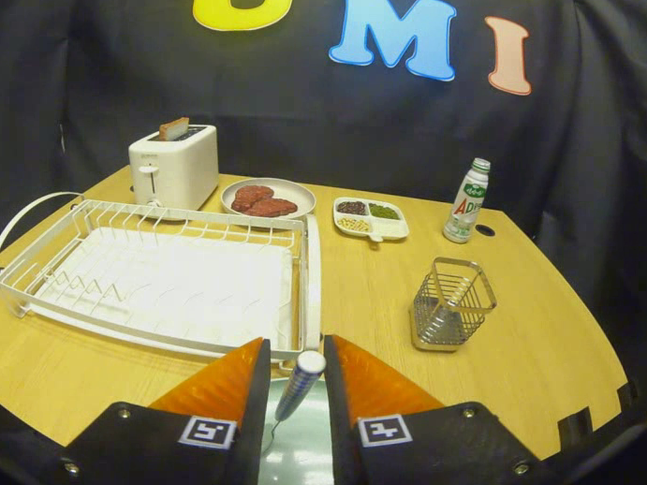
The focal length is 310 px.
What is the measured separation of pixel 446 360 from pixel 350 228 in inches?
13.24

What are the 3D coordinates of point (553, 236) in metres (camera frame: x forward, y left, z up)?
(0.800, -0.759, 0.005)

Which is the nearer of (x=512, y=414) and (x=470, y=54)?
(x=512, y=414)

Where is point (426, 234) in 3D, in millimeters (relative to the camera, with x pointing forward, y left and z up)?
(632, -221, 17)

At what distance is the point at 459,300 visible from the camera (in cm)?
38.3

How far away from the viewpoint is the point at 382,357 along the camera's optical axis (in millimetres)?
332

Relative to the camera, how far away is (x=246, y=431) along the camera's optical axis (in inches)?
2.89

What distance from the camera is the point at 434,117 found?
0.72m

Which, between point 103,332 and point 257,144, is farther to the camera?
point 257,144

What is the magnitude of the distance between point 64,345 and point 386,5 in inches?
39.79

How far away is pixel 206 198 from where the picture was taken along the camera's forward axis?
60.4cm

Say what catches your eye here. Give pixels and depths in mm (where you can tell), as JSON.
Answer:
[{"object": "round-fronted wooden table", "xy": [520, 359], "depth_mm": 326}, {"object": "white toaster", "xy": [173, 167], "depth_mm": 456}, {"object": "slim grey-handled spoon", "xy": [298, 386]}, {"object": "small square wire basket", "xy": [450, 304]}, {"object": "white wire dish rack", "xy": [162, 274]}, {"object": "pale green round plate", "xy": [294, 462]}]

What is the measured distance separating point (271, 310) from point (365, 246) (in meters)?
0.25

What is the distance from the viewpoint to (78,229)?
1.410 ft

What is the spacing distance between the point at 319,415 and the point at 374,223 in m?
0.44

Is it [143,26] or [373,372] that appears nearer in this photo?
[373,372]

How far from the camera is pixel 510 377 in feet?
0.98

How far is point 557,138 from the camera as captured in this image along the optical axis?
72.1 centimetres
